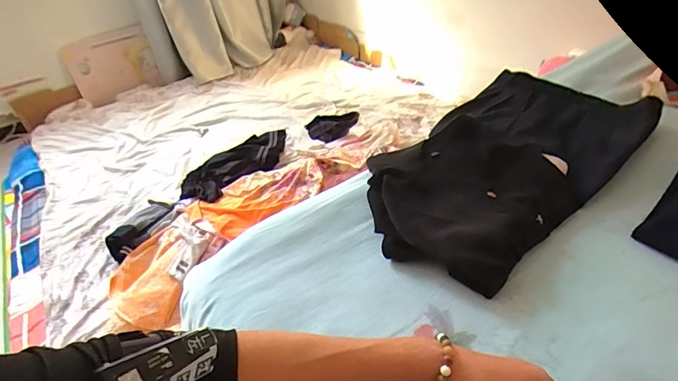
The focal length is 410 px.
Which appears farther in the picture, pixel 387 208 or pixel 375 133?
pixel 375 133

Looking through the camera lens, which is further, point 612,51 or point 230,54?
point 230,54

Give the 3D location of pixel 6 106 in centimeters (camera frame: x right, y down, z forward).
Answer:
(-171.4, -43.2, 210.2)

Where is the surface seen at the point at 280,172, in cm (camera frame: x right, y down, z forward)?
(-18.5, -5.9, 130.7)

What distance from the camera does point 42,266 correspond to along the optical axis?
1309 millimetres

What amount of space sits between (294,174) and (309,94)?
925 millimetres

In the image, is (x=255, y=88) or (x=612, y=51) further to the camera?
(x=255, y=88)

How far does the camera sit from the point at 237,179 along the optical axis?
50.85 inches

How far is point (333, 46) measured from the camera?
2.293 metres

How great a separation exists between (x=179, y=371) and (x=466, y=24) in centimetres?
176.2

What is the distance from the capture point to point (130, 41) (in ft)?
6.896

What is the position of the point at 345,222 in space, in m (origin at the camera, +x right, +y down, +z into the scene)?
(0.009, 0.050, 0.644)

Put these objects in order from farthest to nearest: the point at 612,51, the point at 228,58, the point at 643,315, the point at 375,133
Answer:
the point at 228,58 > the point at 375,133 > the point at 612,51 > the point at 643,315

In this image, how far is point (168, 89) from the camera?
7.594ft

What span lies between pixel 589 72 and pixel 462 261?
657mm

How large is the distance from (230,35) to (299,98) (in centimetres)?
60.5

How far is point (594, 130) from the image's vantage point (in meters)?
0.715

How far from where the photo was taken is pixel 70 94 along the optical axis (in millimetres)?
2148

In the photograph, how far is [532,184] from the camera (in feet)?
2.060

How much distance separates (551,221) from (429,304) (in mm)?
224

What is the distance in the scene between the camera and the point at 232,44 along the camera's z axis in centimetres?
227.3

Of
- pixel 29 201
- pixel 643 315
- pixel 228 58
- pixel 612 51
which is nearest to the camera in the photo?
pixel 643 315

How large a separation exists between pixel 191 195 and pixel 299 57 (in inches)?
55.87
